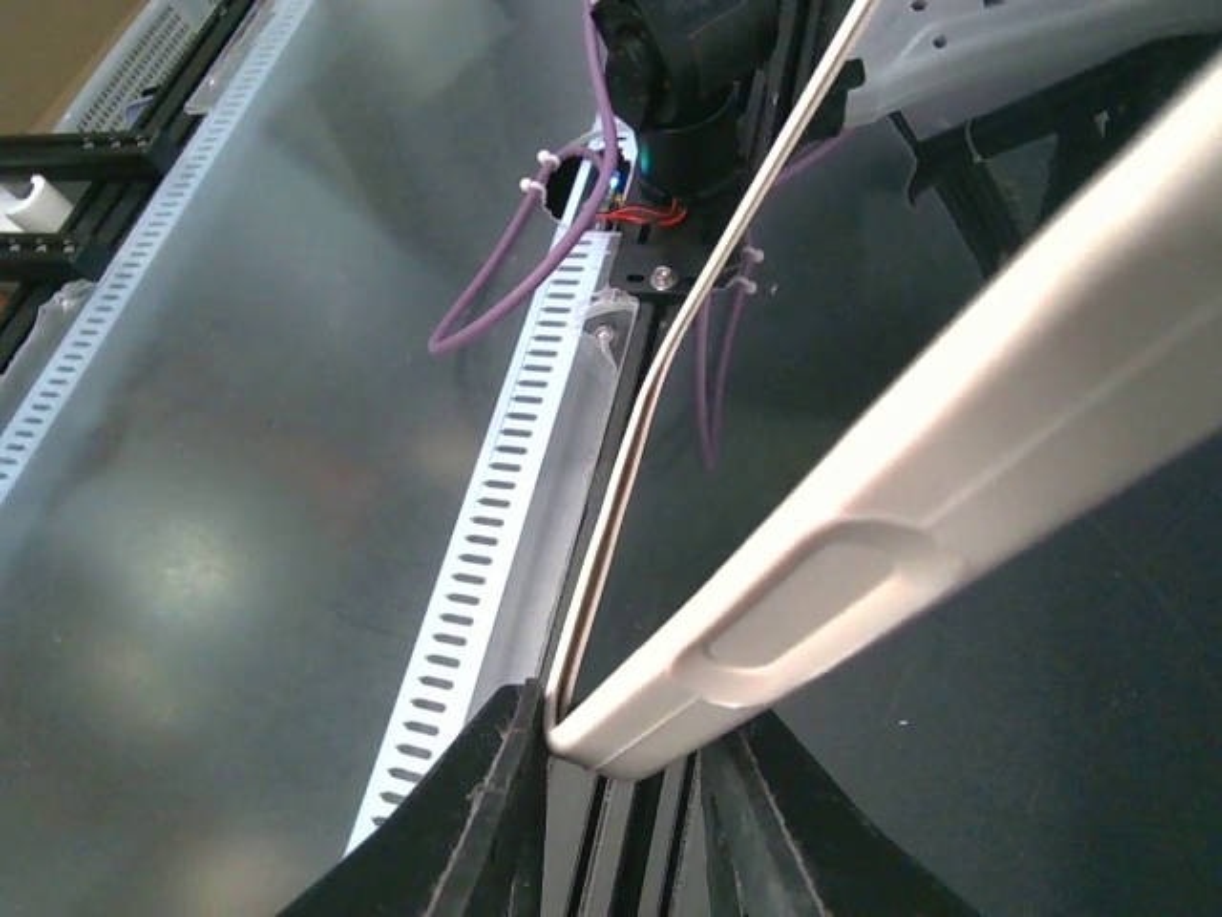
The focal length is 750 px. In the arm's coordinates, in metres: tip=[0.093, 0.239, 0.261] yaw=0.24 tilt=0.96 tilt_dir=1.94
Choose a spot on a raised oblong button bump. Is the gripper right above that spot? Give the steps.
Raised oblong button bump: at (821, 595)
Spot straight below the gripper: (625, 721)
Gap right in the picture ≈ 0.023 m
Gap up in the picture ≈ 0.001 m
Picture right, in the arm's axes = (cos(yaw), sin(yaw)) = (cos(0.24), sin(0.24)) = (0.971, 0.238)
Picture up, in the arm's axes = (-sin(yaw), cos(yaw)) = (-0.238, 0.971)
Move = gap right · picture right + gap up · picture up = 0.023 · (0.971, 0.238) + 0.001 · (-0.238, 0.971) = (0.022, 0.006) m
Goal = tip + move = (0.093, 0.239) + (0.022, 0.006) = (0.115, 0.245) m
Length of the move = √(0.022² + 0.006²) = 0.023 m
Lined up (within 0.02 m)? 0.023 ≥ 0.02, so no
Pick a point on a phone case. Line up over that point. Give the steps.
Phone case: at (1070, 308)
Spot straight below the gripper: (625, 721)
Gap right in the picture ≈ 0.034 m
Gap up in the picture ≈ 0.007 m
Picture right, in the arm's axes = (cos(yaw), sin(yaw)) = (cos(0.24), sin(0.24)) = (0.971, 0.238)
Picture up, in the arm's axes = (-sin(yaw), cos(yaw)) = (-0.238, 0.971)
Move = gap right · picture right + gap up · picture up = 0.034 · (0.971, 0.238) + 0.007 · (-0.238, 0.971) = (0.031, 0.015) m
Goal = tip + move = (0.093, 0.239) + (0.031, 0.015) = (0.124, 0.254) m
Length of the move = √(0.031² + 0.015²) = 0.034 m
Lined up already (within 0.02 m)? 0.034 ≥ 0.02, so no
